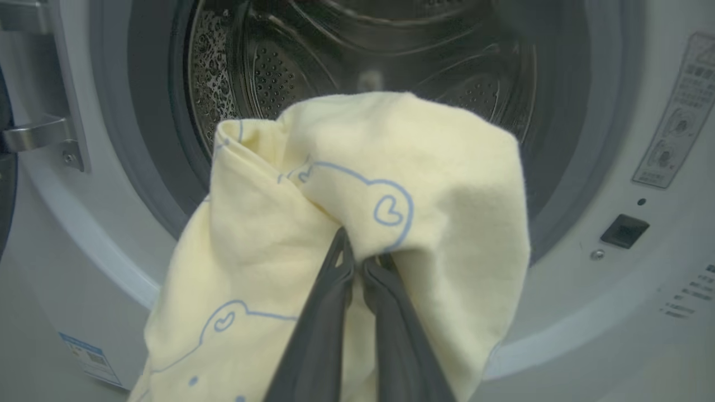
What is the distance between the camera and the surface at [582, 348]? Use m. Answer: About 0.199 m from the camera.
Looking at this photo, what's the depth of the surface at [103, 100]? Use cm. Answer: I'd estimate 17.9 cm.
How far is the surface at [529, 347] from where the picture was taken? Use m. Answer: I'd estimate 0.214 m.
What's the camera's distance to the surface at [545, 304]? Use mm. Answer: Its depth is about 202 mm.
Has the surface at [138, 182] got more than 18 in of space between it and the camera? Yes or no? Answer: No
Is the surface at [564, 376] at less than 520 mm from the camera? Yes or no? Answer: Yes
